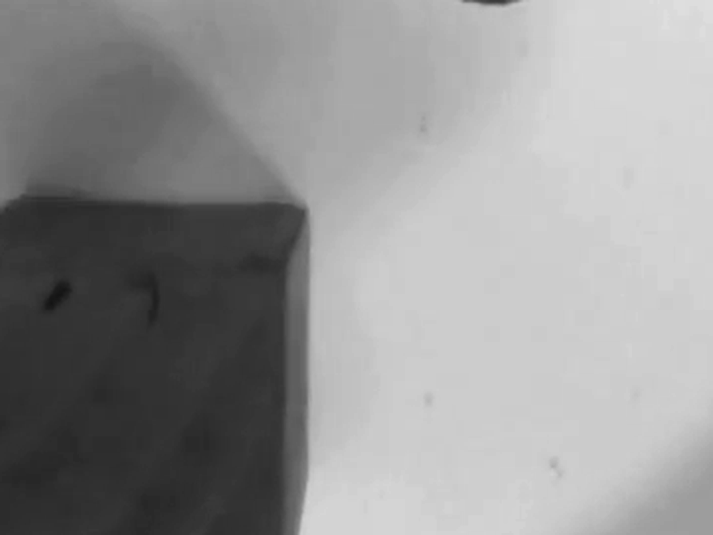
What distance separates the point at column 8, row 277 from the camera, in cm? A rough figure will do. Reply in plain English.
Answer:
The point at column 8, row 277 sits 15 cm from the camera.
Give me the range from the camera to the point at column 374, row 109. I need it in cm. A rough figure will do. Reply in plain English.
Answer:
By my estimate, the point at column 374, row 109 is 20 cm from the camera.
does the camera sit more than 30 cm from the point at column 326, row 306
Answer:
no
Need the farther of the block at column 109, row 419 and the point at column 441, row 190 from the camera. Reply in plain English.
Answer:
In this photo, of the block at column 109, row 419 and the point at column 441, row 190, the more distant one is the point at column 441, row 190.
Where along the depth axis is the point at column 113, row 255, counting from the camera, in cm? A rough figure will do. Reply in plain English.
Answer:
The point at column 113, row 255 sits 15 cm from the camera.
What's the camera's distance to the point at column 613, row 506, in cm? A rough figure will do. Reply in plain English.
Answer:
The distance from the camera to the point at column 613, row 506 is 21 cm.
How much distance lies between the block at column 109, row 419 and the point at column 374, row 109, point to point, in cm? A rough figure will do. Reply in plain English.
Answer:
The estimated distance from the point at column 374, row 109 to the block at column 109, row 419 is 7 cm.
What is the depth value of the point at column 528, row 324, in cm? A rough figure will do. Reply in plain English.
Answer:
Looking through the camera, the point at column 528, row 324 is about 21 cm away.
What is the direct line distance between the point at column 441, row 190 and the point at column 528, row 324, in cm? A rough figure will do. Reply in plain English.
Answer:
The vector from the point at column 441, row 190 to the point at column 528, row 324 has a length of 3 cm.
